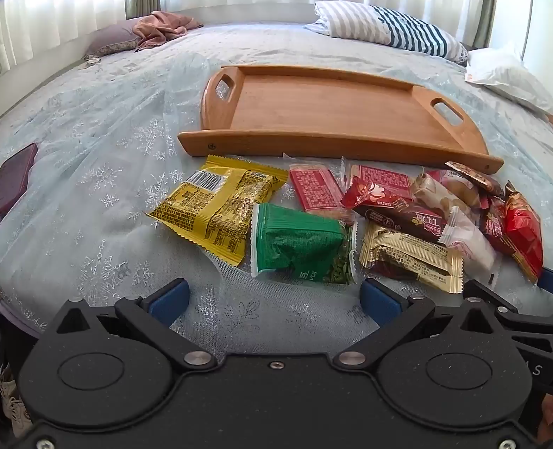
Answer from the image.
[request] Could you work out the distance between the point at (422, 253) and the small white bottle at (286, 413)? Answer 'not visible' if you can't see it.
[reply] not visible
